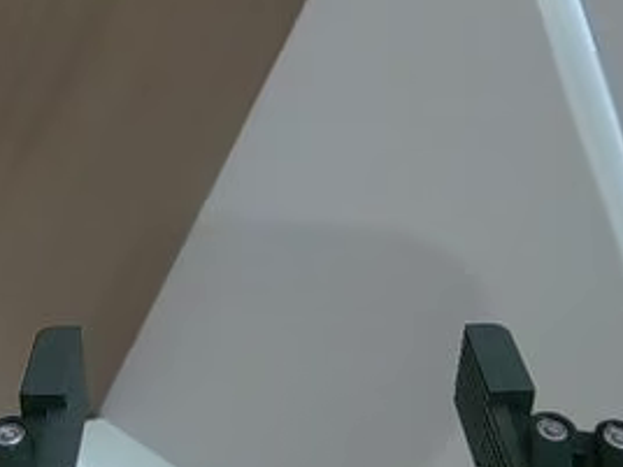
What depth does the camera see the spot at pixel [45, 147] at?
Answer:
52.4 centimetres
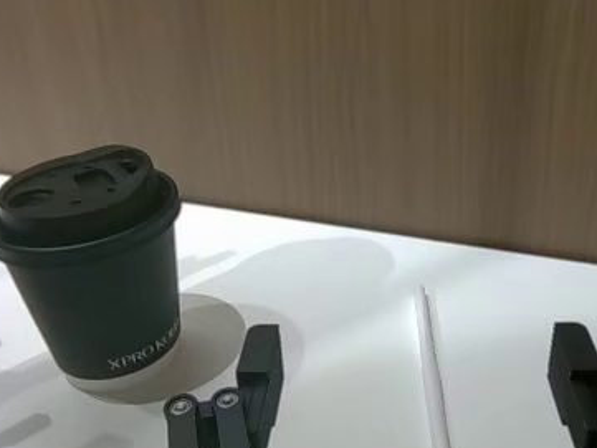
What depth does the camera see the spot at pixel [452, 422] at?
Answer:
31.1 centimetres
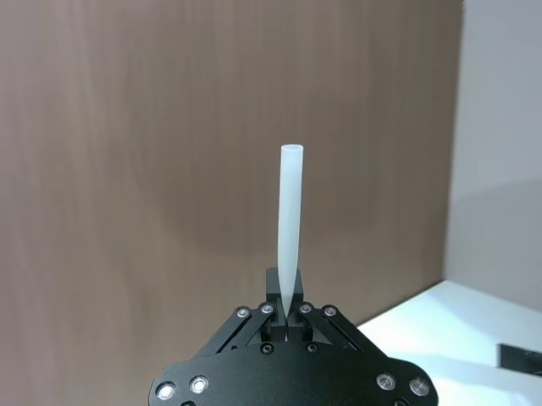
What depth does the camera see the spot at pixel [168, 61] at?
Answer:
35.4 centimetres
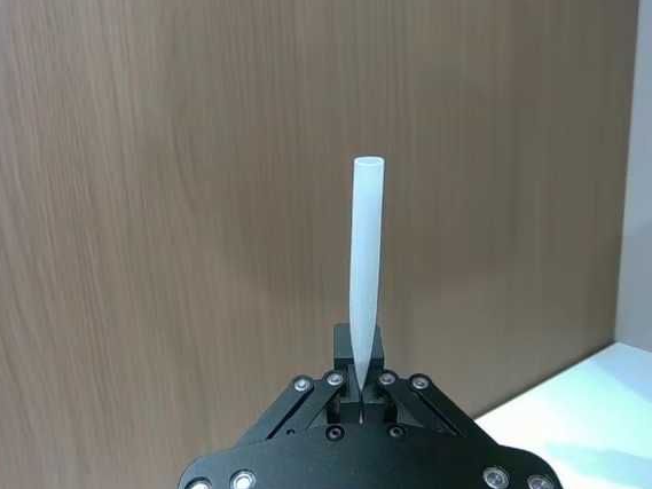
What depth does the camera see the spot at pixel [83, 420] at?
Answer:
32.7 centimetres
